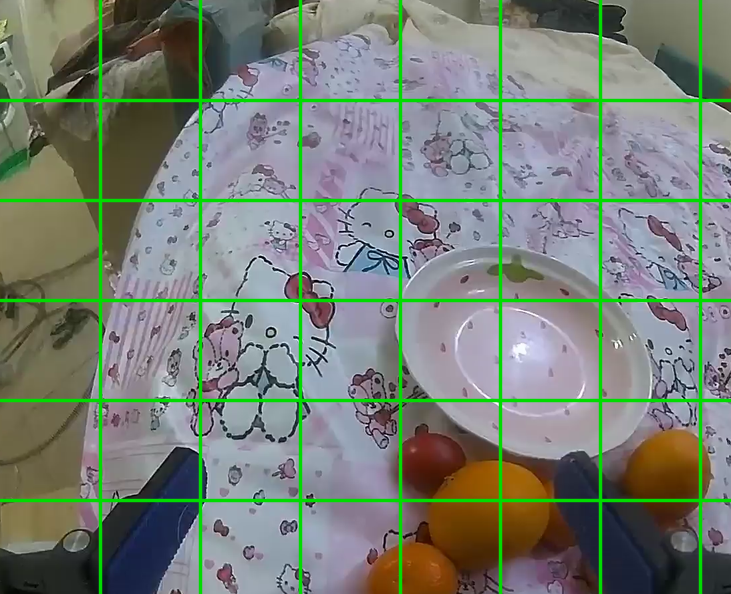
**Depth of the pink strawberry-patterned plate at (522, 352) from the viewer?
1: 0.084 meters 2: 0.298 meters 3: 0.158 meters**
2

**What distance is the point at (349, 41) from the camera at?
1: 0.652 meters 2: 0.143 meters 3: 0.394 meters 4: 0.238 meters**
1

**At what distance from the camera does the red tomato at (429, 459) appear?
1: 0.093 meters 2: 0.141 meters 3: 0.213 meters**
3

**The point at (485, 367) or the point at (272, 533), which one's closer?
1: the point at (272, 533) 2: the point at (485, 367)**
1

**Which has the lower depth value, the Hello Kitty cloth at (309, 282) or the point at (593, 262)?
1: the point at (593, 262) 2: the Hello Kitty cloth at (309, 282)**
2

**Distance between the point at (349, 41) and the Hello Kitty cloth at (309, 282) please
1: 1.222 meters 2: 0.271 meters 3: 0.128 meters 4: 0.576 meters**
4

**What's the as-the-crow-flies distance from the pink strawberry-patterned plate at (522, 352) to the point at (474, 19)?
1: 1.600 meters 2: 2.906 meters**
1

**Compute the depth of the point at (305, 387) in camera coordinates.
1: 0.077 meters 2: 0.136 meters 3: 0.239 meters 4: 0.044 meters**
3

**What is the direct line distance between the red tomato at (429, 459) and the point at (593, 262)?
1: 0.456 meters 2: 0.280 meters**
2

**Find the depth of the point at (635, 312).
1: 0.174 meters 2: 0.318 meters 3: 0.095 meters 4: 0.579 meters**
2

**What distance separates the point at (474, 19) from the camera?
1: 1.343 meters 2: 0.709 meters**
1

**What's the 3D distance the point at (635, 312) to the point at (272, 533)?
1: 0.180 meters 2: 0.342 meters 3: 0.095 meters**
2

